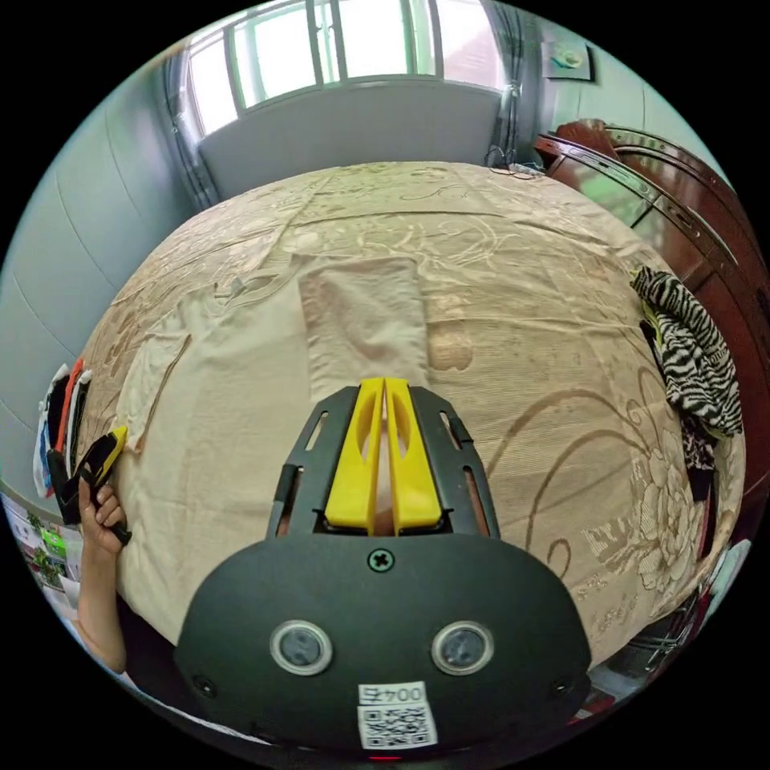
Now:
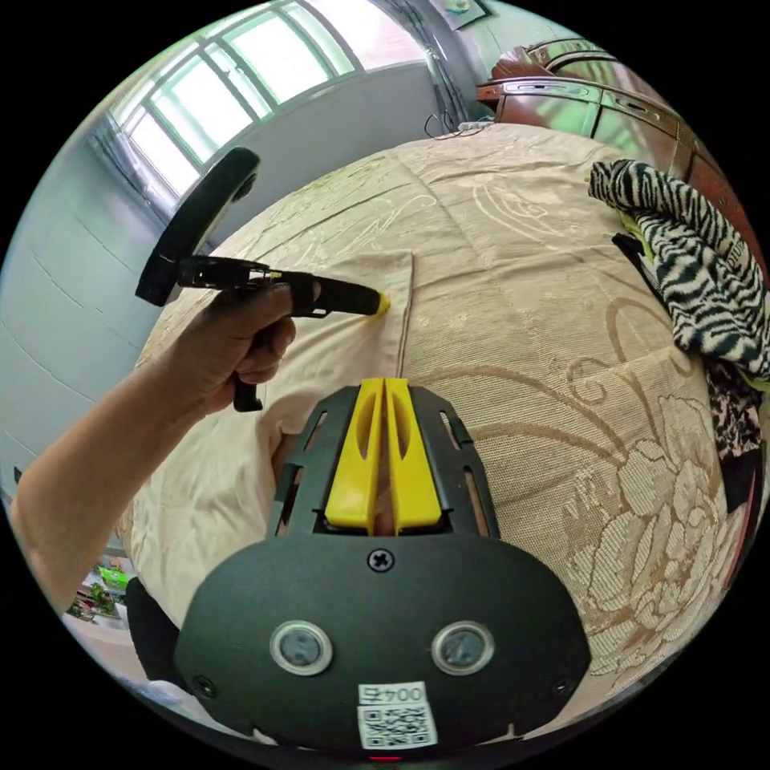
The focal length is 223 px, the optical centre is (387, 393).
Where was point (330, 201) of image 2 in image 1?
[408, 194]
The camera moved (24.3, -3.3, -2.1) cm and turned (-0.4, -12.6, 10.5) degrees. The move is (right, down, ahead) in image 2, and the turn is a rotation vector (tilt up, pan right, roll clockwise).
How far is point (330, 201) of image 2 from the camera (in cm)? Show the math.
Match in image 1: (408, 194)
Lens distortion: too large to triangulate
Depth by eye ≈ 53.7 cm
